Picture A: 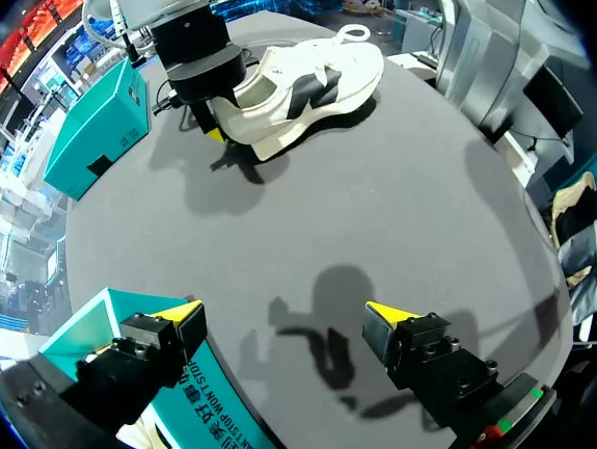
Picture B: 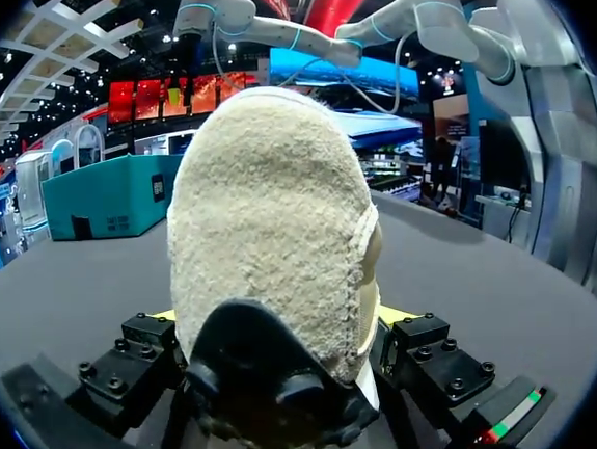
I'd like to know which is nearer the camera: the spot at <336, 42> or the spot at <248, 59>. The spot at <336, 42> is in front.
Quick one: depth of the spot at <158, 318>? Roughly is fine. That's 7 centimeters.
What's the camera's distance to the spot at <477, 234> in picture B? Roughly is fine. I'd estimate 29 centimeters.
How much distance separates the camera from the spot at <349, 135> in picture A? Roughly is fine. Somewhere near 33 centimeters.
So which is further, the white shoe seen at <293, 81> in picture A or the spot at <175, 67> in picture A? My answer is the white shoe seen at <293, 81> in picture A.
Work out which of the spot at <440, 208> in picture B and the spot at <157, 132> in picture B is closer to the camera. That's the spot at <440, 208> in picture B.
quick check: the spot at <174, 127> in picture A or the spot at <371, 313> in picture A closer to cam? The spot at <371, 313> in picture A is closer.
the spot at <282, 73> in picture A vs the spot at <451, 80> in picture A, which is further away It's the spot at <451, 80> in picture A.
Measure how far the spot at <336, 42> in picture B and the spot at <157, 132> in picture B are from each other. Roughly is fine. Estimated: 530 centimeters.
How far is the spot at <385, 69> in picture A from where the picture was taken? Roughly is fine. 39 centimeters.
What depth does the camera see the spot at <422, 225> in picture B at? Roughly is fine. Looks like 34 centimeters.
